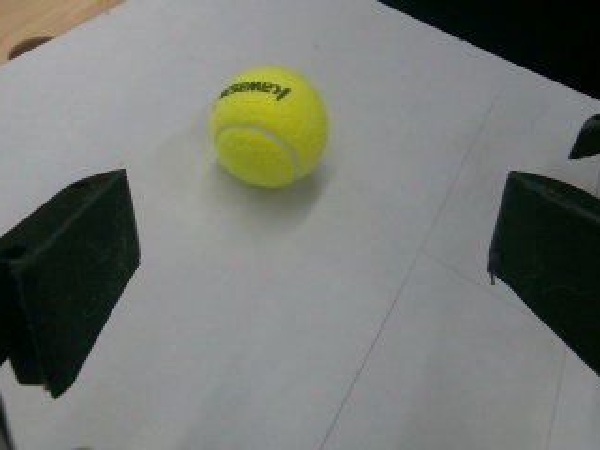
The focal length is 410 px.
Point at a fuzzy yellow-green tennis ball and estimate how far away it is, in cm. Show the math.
Pixel: (270, 113)
Opposite edges: (269, 68), (269, 186)
Size in pixels = 186 − 68 = 118 px
Actual size ≈ 6.1 cm
Depth = focal length × actual size ÷ size in pixels = 410 × 6.1 ÷ 118 = 21.2 cm
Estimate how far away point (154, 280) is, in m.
0.207
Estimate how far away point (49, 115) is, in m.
0.256
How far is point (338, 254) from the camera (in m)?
0.233
